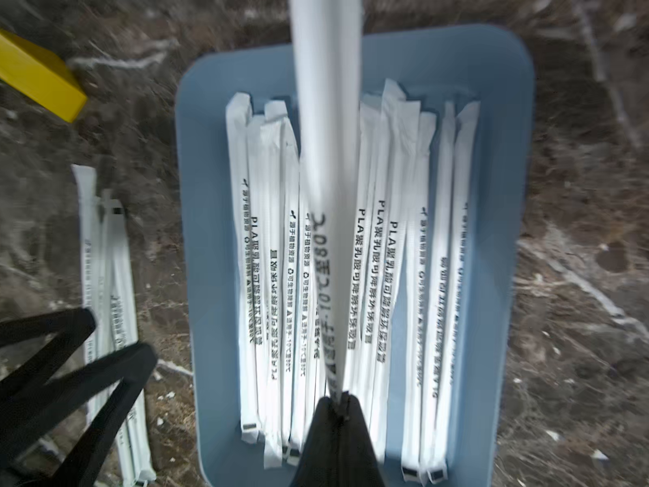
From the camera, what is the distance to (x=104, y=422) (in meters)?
0.126

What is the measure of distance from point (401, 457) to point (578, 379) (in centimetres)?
12.6

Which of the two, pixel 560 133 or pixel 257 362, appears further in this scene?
pixel 257 362

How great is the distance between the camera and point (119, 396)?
0.135m

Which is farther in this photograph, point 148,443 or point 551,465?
point 148,443

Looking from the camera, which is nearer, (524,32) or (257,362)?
(524,32)

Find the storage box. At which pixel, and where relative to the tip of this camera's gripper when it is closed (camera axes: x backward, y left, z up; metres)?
(197, 211), offset (-0.083, 0.084, 0.072)

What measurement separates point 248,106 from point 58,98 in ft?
0.533

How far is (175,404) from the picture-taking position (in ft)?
0.807

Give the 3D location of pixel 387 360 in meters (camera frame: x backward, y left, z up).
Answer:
(-0.184, -0.044, -0.075)

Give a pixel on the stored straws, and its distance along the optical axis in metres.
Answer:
[387,274], 0.177 metres

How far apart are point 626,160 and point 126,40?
13.36 inches

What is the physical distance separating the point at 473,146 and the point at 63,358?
264mm

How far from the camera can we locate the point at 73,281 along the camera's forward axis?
0.845ft

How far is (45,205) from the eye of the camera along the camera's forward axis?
0.832ft

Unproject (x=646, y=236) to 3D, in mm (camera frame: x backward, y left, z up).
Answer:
(-148, -183, 4)

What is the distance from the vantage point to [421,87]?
0.160 meters

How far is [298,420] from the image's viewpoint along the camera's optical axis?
8.03 inches

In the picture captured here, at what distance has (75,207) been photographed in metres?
0.246
